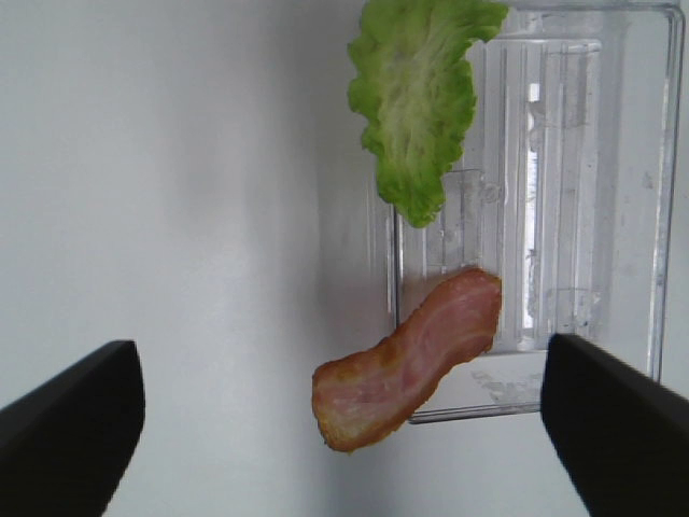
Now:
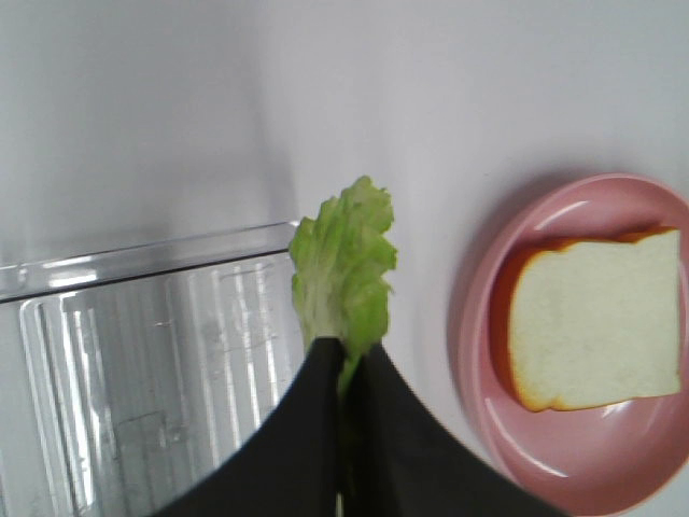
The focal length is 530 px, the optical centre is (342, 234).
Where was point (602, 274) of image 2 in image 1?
out of view
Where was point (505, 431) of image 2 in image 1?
out of view
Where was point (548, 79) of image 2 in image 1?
out of view
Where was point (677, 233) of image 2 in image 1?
out of view
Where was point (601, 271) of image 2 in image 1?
out of view
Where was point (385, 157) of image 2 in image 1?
out of view
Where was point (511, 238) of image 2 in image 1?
out of view
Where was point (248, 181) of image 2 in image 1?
out of view
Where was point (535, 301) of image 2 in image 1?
out of view
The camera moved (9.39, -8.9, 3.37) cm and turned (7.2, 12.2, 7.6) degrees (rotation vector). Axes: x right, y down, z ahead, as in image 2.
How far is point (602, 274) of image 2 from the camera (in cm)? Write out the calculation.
In image 1: out of view, so can't triangulate
Estimated depth ≈ 32.3 cm
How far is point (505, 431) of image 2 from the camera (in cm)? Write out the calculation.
In image 1: out of view, so can't triangulate
Estimated depth ≈ 32.2 cm
